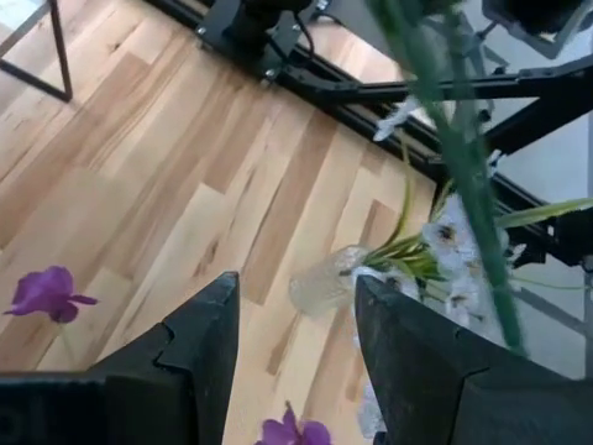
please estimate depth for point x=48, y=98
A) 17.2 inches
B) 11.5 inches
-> A
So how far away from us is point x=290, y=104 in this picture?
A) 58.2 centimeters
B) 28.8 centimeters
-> A
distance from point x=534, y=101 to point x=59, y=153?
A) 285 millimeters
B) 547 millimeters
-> B
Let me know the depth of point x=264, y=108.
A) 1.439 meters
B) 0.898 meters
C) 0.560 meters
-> C
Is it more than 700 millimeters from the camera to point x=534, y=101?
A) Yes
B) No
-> B
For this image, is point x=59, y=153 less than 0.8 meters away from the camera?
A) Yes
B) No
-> A
